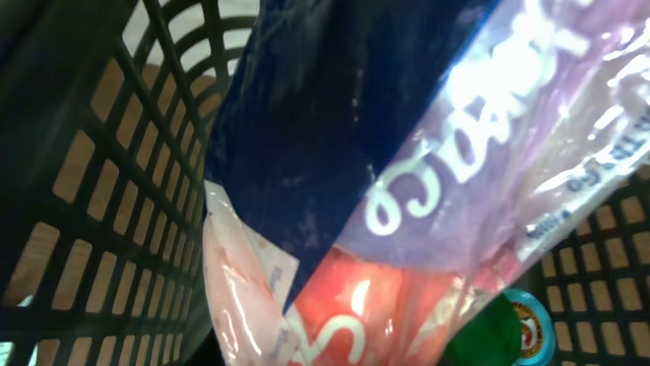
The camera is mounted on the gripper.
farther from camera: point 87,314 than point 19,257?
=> yep
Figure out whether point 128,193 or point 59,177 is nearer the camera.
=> point 59,177
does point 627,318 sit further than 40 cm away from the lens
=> nope
